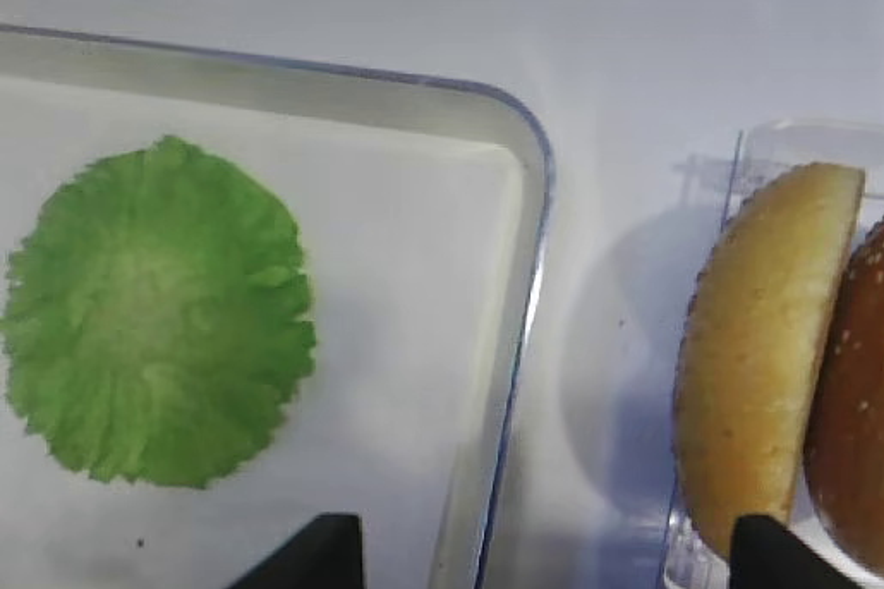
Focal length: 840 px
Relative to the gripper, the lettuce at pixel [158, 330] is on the left.
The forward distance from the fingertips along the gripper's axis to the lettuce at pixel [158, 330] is 17 centimeters.
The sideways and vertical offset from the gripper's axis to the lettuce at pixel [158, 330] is 13 centimeters to the left and 2 centimeters down.
